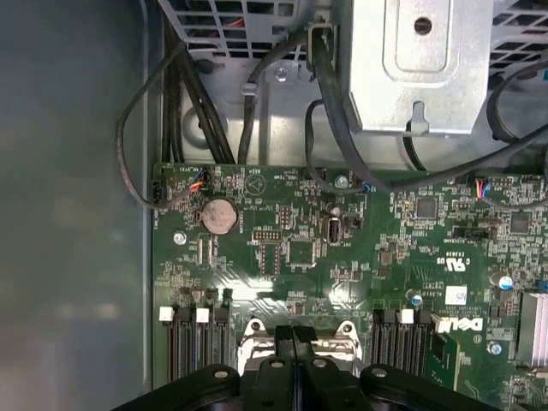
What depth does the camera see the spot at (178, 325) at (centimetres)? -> About 20.3 cm.
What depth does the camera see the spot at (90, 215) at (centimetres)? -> About 13.4 cm.
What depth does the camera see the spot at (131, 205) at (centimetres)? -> About 17.7 cm.
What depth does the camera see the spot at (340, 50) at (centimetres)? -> About 12.7 cm.
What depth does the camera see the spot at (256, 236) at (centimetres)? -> About 20.4 cm.
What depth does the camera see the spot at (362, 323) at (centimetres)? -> About 20.9 cm.
